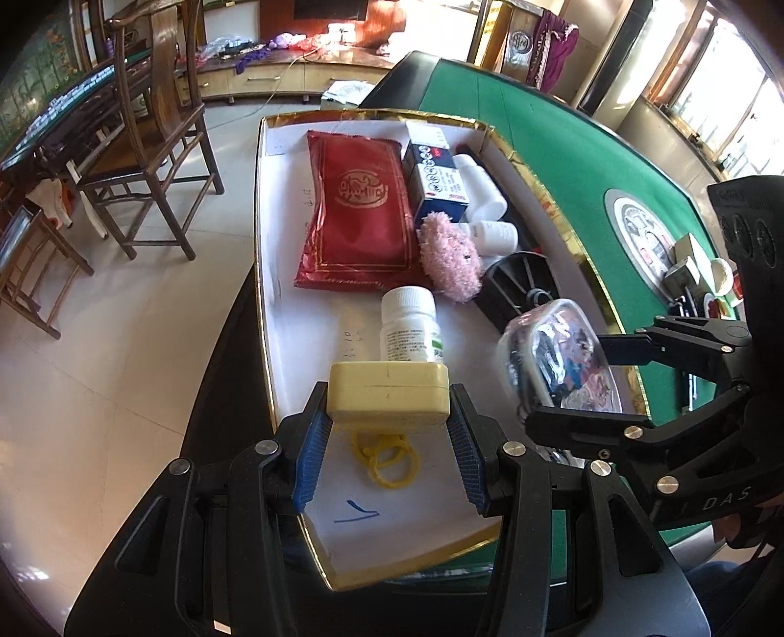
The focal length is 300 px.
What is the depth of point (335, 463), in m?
0.14
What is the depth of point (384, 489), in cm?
14.4
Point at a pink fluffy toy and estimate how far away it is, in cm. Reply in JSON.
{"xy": [448, 257], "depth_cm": 16.8}
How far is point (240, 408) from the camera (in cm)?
15.6
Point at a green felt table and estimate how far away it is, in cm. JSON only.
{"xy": [563, 147], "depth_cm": 36.8}
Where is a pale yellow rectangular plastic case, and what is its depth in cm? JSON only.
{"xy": [389, 394], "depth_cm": 10.1}
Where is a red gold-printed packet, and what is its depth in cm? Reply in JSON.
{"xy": [355, 215], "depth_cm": 18.2}
